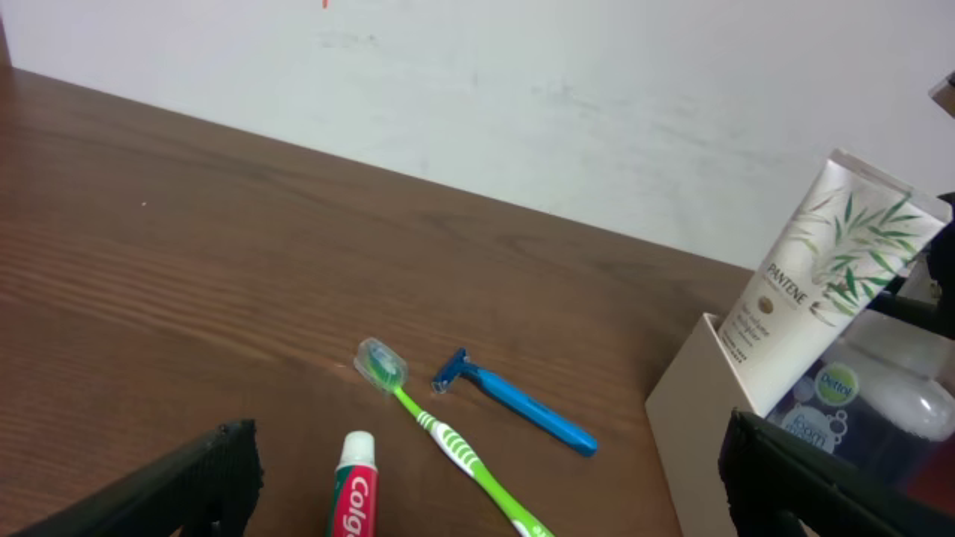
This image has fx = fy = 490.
If this image were a map with north pointing up, which of the red toothpaste tube at (x=355, y=472) or the white tube at (x=863, y=223) would lie further north?
the white tube
Would lifting the white tube at (x=863, y=223) straight up in the picture leave it on the right side of the image?
yes
After rotating the image a quarter turn to the left, would the red toothpaste tube at (x=355, y=472) sit above or below the white tube at (x=863, y=223)?
below
Should an alarm that triggers when the red toothpaste tube at (x=355, y=472) is right of the gripper in the camera view stay silent?
yes
